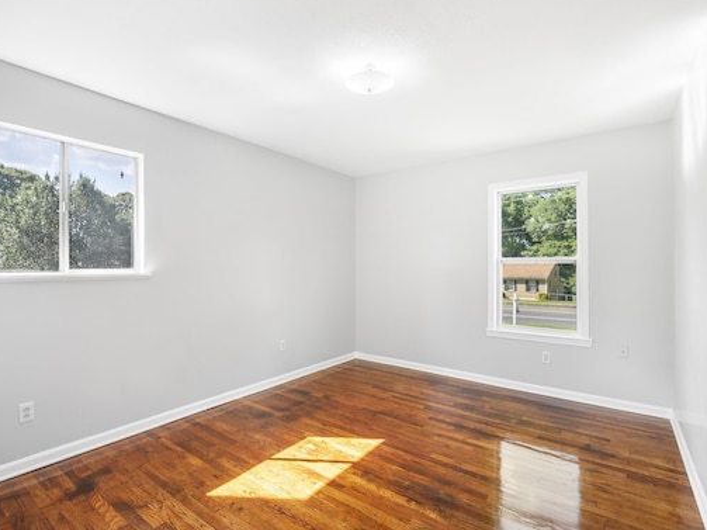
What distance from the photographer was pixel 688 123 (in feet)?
8.28

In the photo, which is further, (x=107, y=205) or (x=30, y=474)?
(x=107, y=205)

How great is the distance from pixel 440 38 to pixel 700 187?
170cm

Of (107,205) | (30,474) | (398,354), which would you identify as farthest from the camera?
(398,354)

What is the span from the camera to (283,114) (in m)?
3.23

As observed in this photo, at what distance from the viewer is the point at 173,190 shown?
3285 millimetres

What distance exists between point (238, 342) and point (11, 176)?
2.20m

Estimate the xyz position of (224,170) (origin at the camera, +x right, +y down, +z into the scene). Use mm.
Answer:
(-1278, -929, 3711)

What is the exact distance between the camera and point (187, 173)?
3.40 meters

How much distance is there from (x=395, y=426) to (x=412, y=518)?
115cm

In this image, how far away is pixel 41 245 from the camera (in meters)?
2.58

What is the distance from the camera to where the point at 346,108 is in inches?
123

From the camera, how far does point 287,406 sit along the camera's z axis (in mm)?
3549

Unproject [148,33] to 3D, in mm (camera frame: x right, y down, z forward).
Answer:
(-1142, -1289, 2092)

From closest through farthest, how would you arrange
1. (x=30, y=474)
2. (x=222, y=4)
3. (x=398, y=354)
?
(x=222, y=4) → (x=30, y=474) → (x=398, y=354)

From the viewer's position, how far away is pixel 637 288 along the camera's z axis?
3448 mm

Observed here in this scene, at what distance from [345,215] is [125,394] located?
132 inches

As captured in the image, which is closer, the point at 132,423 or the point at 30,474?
the point at 30,474

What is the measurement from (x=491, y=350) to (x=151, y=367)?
342 cm

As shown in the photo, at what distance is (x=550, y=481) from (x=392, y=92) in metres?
2.82

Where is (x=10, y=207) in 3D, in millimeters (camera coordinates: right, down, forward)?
(-2235, -375, 2440)

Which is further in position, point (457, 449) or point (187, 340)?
point (187, 340)

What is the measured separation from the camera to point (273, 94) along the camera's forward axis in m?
2.86
